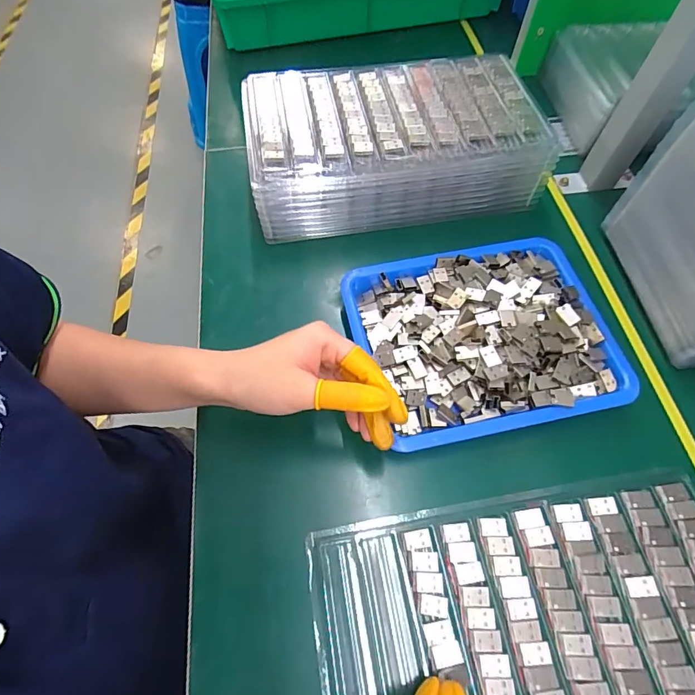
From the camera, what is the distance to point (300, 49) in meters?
0.635

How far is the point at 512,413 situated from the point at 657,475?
11.9 cm

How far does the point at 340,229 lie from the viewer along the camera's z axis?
0.449m

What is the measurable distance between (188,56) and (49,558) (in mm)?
1698

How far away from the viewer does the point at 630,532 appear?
0.319 m

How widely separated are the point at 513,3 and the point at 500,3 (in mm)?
31

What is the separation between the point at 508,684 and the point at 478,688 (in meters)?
0.019

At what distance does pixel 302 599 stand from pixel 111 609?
4.80 inches

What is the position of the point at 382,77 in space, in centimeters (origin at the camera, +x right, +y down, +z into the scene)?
(3.8, -29.4, 45.2)

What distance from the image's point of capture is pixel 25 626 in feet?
0.625

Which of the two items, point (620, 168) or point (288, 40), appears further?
point (288, 40)

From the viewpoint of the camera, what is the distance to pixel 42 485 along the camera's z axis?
0.707 ft

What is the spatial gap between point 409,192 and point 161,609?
16.12 inches

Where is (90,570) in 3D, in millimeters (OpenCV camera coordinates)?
(-140, 120, 236)

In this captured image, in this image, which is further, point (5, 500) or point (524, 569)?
point (524, 569)

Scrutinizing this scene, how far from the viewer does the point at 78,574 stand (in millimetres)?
225

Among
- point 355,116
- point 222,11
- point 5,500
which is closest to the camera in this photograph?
point 5,500

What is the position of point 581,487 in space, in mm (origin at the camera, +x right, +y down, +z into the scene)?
(178, 106, 335)

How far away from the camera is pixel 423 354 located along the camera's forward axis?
367 millimetres

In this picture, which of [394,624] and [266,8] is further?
[266,8]

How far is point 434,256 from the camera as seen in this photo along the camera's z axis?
405 mm

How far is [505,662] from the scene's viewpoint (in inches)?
11.17

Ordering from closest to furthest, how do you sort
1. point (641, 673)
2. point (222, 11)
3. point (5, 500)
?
point (5, 500) → point (641, 673) → point (222, 11)
